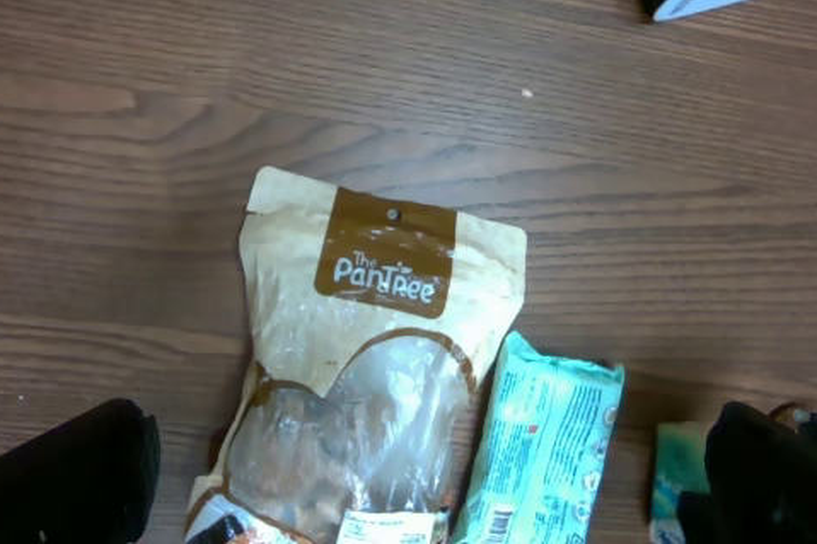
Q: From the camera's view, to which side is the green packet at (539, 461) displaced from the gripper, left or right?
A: right
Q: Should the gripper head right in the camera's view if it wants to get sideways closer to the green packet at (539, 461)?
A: yes
